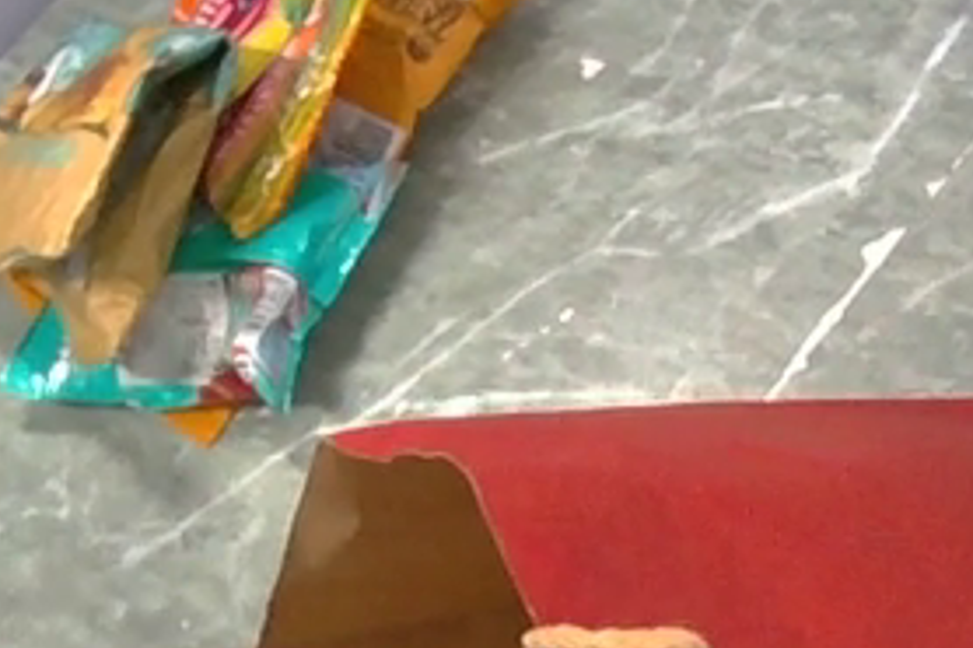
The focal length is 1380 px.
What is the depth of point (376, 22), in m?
0.636
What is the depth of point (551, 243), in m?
0.616
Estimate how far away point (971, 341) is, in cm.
54.4
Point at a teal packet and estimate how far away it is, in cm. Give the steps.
Location: (215, 341)
Edge pixels: (185, 231), (251, 404)
Size in the image = √((251 - 185)² + (404 - 231)²) = 185 px
Actual size ≈ 7.9 cm
Depth = focal length × actual size / size in the image = 1380 × 7.9 / 185 = 58.9 cm
